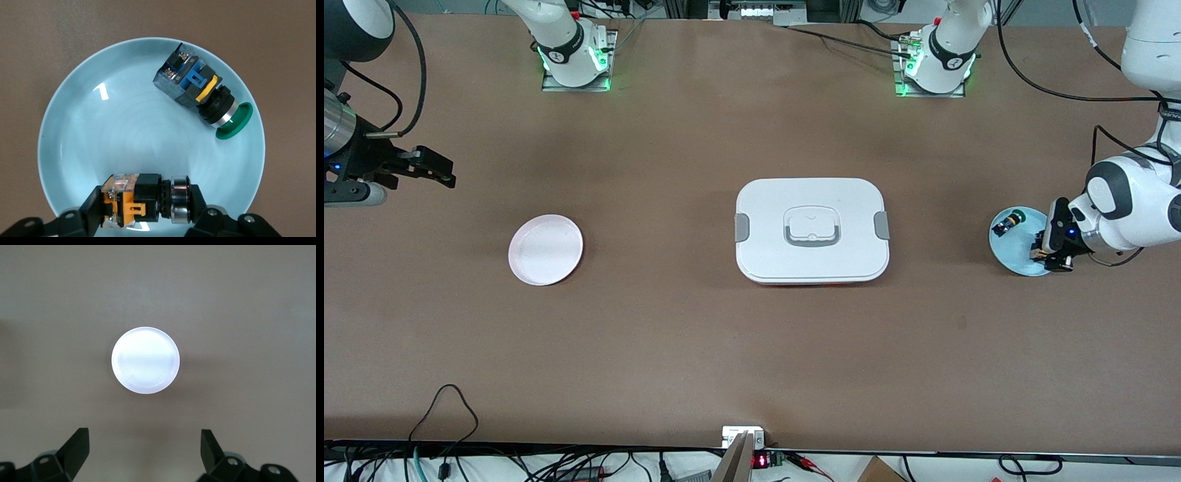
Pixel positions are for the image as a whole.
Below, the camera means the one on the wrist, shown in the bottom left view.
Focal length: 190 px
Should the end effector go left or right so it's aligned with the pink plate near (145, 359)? left
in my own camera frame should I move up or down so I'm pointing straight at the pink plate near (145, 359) up
